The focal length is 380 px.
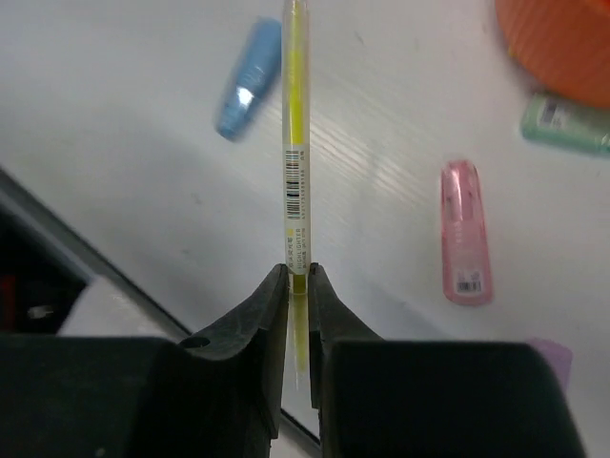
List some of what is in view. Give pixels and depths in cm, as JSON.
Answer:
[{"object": "yellow pen", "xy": [295, 142], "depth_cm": 13.0}]

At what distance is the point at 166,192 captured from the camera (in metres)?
0.28

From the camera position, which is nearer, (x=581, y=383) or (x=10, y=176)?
(x=581, y=383)

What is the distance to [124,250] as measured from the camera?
0.29 metres

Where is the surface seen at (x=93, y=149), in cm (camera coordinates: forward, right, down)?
(30.1, -17.9, -6.3)

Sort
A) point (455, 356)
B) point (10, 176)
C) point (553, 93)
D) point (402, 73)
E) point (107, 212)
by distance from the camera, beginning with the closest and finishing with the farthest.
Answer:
point (455, 356) → point (553, 93) → point (402, 73) → point (107, 212) → point (10, 176)

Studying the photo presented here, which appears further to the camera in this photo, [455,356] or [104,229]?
[104,229]

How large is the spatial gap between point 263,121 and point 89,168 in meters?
0.15

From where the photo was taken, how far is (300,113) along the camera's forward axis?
129 millimetres

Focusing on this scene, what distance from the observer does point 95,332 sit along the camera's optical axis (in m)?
0.29

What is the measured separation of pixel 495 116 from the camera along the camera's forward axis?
0.23 meters

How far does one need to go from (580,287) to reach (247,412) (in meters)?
0.23

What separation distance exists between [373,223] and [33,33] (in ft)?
1.09

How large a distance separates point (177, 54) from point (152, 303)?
0.19 metres

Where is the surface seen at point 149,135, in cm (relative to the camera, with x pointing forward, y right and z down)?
(28.8, -12.7, -7.1)

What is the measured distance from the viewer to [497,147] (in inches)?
8.87

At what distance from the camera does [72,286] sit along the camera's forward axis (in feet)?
0.98

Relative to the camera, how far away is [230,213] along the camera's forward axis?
27.0 cm
